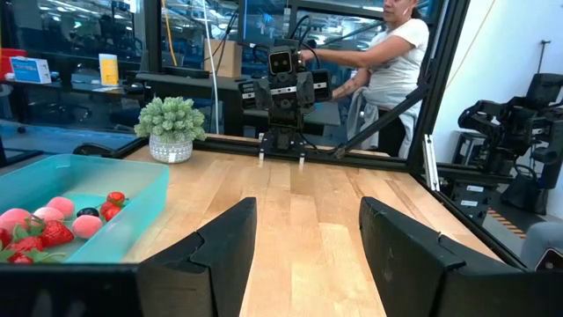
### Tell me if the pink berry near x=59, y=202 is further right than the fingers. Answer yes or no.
No.

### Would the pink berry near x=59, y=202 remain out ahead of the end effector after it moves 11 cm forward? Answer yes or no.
Yes.

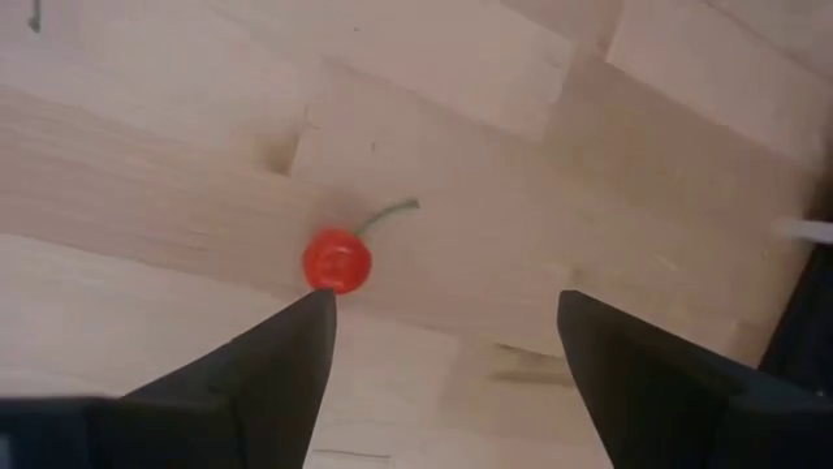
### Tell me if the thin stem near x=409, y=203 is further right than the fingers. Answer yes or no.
No.

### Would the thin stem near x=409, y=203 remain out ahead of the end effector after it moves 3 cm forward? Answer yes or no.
Yes.

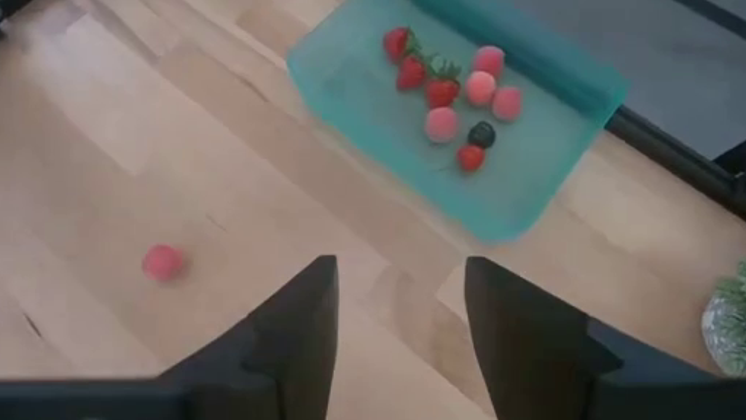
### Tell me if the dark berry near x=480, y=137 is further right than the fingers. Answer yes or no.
Yes.

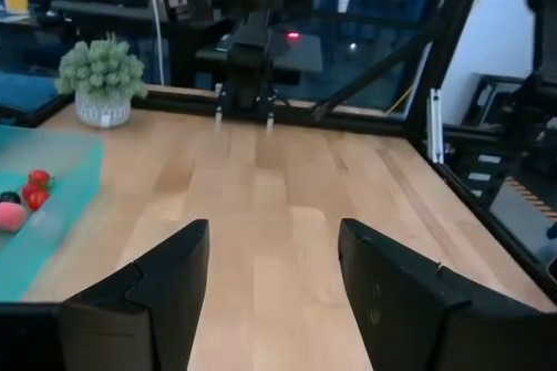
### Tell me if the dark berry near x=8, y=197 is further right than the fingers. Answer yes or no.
No.

